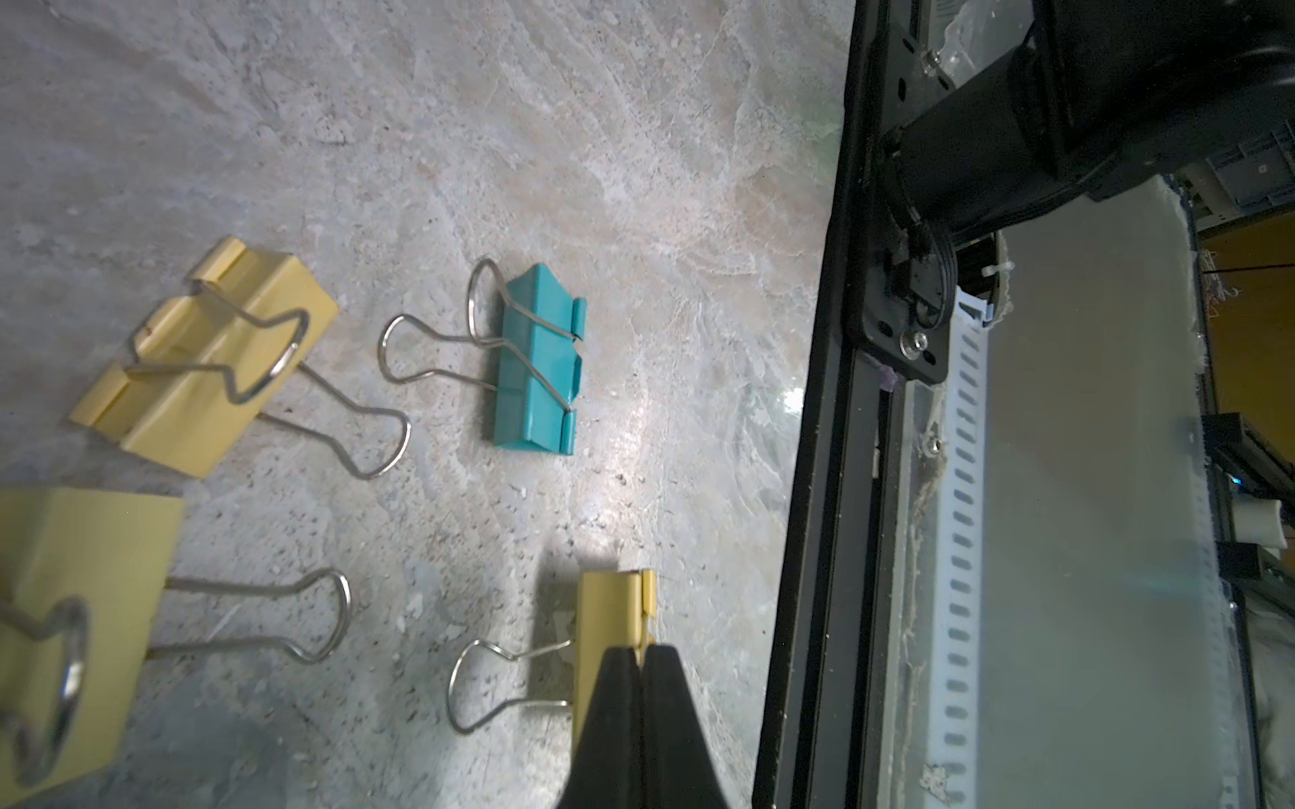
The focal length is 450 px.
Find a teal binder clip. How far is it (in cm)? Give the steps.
Pixel: (537, 389)
Edges: (379, 341), (580, 362)
Size in the image = √((580 − 379)² + (362 − 341)²) = 202 px
Actual size ≈ 5.9 cm
Depth = focal length × actual size ÷ size in the image = 450 × 5.9 ÷ 202 = 13.1 cm
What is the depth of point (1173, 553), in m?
0.372
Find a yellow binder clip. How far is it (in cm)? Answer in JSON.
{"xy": [222, 341], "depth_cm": 9.9}
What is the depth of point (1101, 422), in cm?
34.4
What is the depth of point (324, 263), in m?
0.128
